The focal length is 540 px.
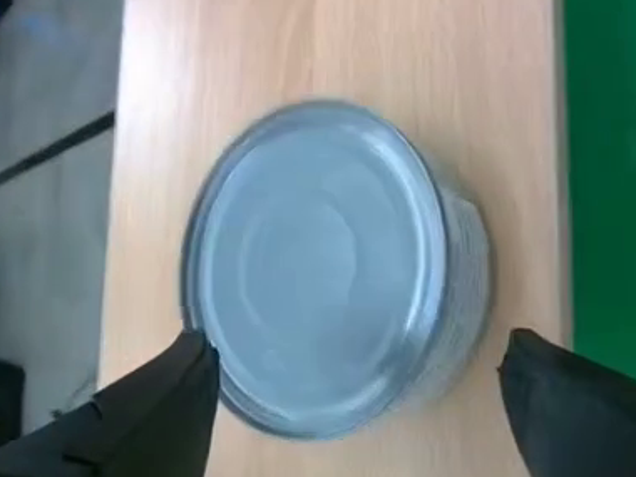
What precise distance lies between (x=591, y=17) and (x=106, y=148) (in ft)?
6.803

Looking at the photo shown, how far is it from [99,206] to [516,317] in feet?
7.016

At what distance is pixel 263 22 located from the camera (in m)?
0.213

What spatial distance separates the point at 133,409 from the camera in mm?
70

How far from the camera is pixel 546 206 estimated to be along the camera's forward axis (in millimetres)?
138

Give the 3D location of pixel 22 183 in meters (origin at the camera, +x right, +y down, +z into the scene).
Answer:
(-1.386, -0.257, 2.514)

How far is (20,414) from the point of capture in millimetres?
2249

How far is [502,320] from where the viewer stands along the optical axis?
0.139 meters

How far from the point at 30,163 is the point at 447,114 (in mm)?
2722

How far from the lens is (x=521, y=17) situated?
150 mm

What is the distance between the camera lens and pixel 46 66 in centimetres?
252.4

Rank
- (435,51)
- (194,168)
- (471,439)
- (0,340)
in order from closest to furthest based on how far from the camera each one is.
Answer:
1. (471,439)
2. (435,51)
3. (194,168)
4. (0,340)

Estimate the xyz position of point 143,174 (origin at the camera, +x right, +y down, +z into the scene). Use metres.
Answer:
(-0.080, -0.029, 0.248)

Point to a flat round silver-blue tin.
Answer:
[328, 268]

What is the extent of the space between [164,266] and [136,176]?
50 millimetres

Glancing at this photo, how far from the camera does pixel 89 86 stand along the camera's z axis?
2.244m

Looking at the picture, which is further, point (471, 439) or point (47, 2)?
point (47, 2)

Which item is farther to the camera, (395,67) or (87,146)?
(87,146)
